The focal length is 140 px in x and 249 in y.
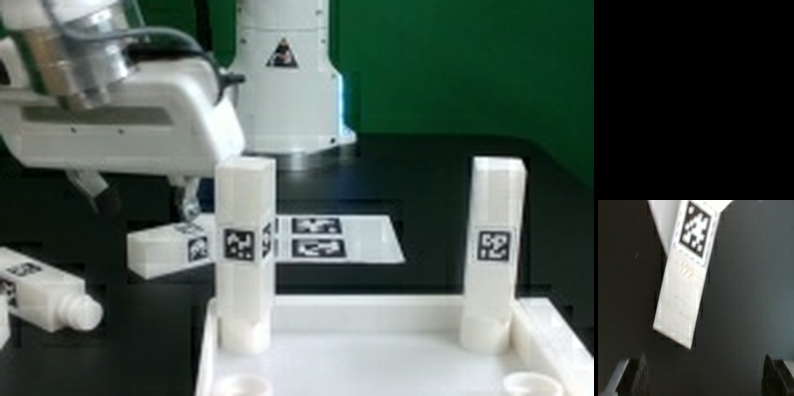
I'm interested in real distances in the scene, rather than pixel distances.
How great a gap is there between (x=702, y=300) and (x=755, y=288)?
55 mm

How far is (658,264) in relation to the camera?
0.133 m

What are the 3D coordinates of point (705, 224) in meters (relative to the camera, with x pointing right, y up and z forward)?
(0.007, 0.031, 0.107)

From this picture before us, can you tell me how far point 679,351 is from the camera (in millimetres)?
136

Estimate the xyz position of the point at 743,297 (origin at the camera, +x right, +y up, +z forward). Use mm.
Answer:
(47, -1, 142)

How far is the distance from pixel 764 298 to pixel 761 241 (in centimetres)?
3.3

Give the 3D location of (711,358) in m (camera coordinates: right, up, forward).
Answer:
(0.014, -0.035, 0.139)

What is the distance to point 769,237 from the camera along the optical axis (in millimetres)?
144

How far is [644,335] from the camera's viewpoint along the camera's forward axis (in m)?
0.133

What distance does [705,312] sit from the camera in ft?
0.454

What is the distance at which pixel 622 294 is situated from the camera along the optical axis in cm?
13.1

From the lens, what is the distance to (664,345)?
5.30 inches

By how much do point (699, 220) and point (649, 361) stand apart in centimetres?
8.8

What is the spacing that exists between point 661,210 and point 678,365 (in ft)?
0.281

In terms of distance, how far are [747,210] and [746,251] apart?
0.023 m

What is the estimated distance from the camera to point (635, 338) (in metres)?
0.132

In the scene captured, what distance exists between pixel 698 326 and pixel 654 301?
0.045 m

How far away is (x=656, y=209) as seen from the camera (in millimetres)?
132
